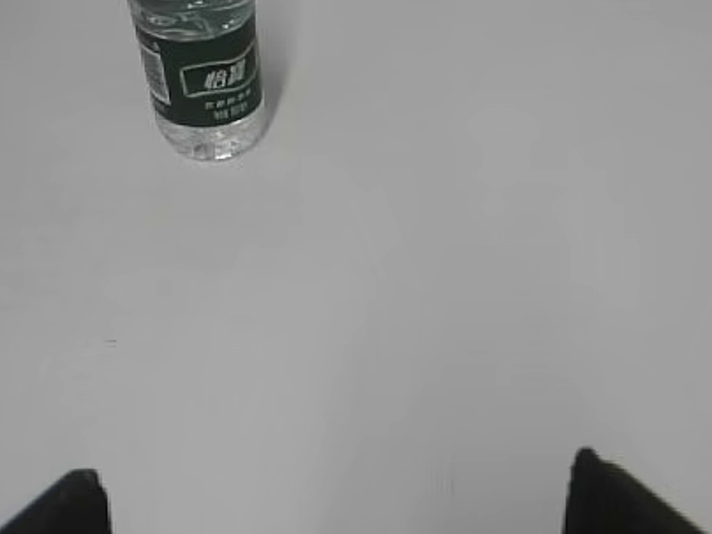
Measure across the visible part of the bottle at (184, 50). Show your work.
Real size ≈ 5.7 cm
Opposite edges: (142, 56), (258, 42)
Size in pixels = √((258 - 142)² + (56 - 42)²) = 117 px
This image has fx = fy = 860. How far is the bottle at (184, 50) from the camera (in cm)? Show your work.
Depth = focal length · real size / size in pixels = 860 · 5.7 / 117 = 41.9 cm
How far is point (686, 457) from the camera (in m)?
0.38
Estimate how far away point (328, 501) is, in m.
0.36
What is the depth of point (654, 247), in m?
0.45
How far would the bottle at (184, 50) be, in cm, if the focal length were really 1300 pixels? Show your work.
Depth = focal length · real size / size in pixels = 1300 · 5.7 / 117 = 63.3 cm
